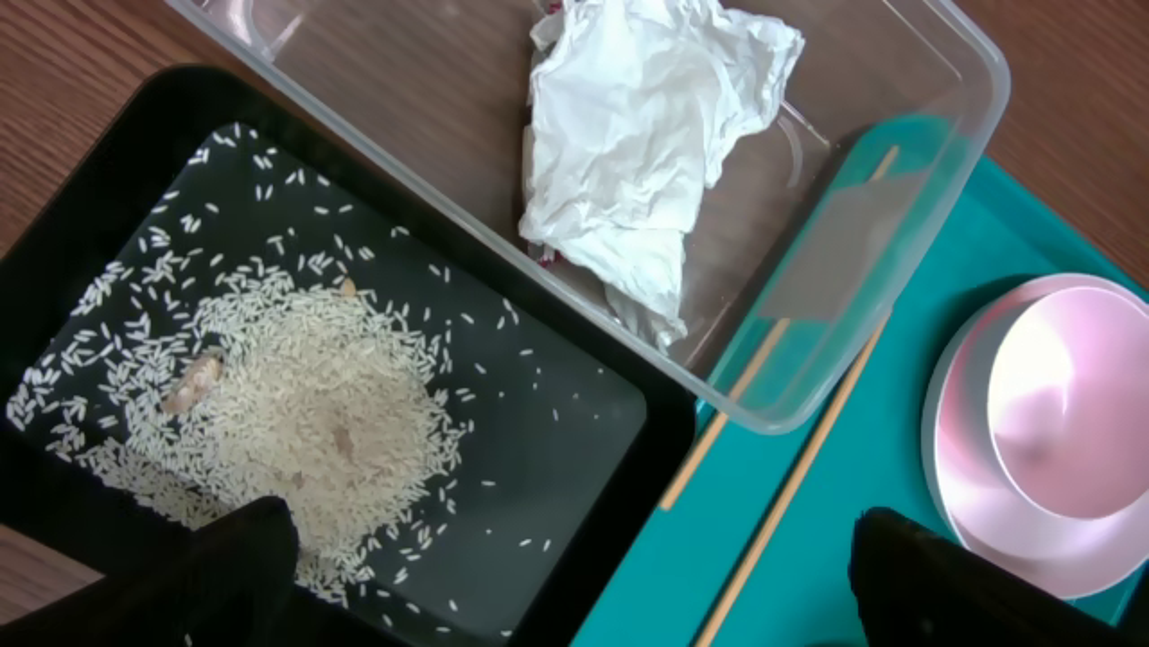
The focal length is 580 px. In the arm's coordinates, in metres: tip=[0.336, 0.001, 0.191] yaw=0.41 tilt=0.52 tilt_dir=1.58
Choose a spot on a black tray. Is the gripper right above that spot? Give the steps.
Black tray: pixel (81, 518)
Going straight down, the gripper lands at: (490, 399)
Offset right in the image ≈ -0.169 m
Offset up in the image ≈ -0.046 m
Image right, in the arm's axes = (cos(yaw), sin(yaw)) = (cos(0.41), sin(0.41)) = (0.917, 0.399)
Image up, in the arm's axes = (-sin(yaw), cos(yaw)) = (-0.399, 0.917)
Move = offset right × image right + offset up × image up = -0.169 × (0.917, 0.399) + (-0.046) × (-0.399, 0.917) = (-0.137, -0.110) m
Target = tip + move = (0.336, 0.001) + (-0.137, -0.110) = (0.199, -0.109) m
Distance to move = √((-0.137)² + (-0.110)²) = 0.176 m
Lined up (within 0.02 m)? 0.176 ≥ 0.02, so no
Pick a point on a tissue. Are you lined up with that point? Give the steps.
Tissue: pixel (659, 78)
Going straight down, the gripper lands at: (490, 399)
Offset right in the image ≈ 0.068 m
Offset up in the image ≈ 0.145 m
Image right, in the arm's axes = (cos(yaw), sin(yaw)) = (cos(0.41), sin(0.41)) = (0.917, 0.399)
Image up, in the arm's axes = (-sin(yaw), cos(yaw)) = (-0.399, 0.917)
Move = offset right × image right + offset up × image up = 0.068 × (0.917, 0.399) + 0.145 × (-0.399, 0.917) = (0.005, 0.160) m
Target = tip + move = (0.336, 0.001) + (0.005, 0.160) = (0.341, 0.161) m
Distance to move = √(0.005² + 0.160²) = 0.160 m
Lined up (within 0.02 m)? 0.160 ≥ 0.02, so no
